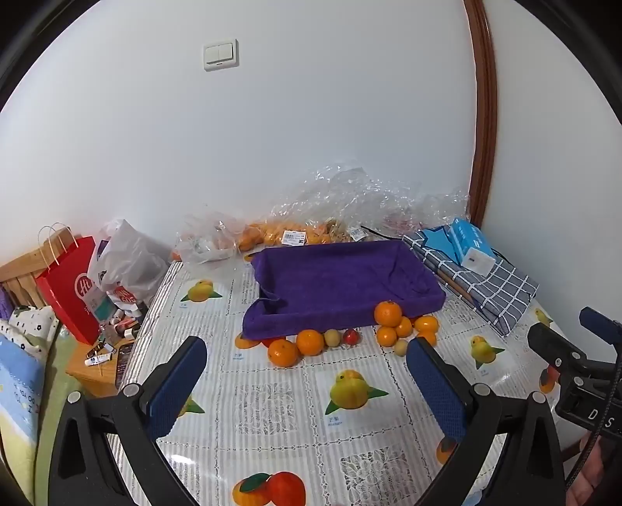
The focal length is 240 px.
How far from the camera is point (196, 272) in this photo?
508 mm

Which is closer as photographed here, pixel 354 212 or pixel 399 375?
pixel 399 375

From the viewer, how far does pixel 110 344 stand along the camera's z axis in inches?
19.55

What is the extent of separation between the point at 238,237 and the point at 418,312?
1.411ft

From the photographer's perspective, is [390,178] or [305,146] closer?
[305,146]

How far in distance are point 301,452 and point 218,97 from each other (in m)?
0.718

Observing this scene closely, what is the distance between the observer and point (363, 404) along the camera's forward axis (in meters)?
0.266

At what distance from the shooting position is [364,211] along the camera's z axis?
617mm

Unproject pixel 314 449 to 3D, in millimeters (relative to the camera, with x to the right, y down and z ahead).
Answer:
(9, 208, 220)

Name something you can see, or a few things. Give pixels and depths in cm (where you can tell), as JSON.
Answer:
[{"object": "red paper bag", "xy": [72, 288]}, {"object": "tablecloth", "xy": [272, 409], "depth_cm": 26.3}, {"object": "small red fruit", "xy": [350, 337], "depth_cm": 34.3}, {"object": "purple cloth-lined tray", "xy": [341, 284], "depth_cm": 46.3}]

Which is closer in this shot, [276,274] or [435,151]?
[276,274]

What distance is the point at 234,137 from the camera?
523 millimetres

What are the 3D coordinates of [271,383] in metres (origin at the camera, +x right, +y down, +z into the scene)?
(-0.048, 0.156, 0.299)

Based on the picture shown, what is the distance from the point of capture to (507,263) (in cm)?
45.4

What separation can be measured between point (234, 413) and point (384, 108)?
74.0cm

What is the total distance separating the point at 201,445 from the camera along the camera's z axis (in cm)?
21.3

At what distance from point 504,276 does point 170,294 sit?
2.532 feet

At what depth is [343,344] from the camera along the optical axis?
0.352 m
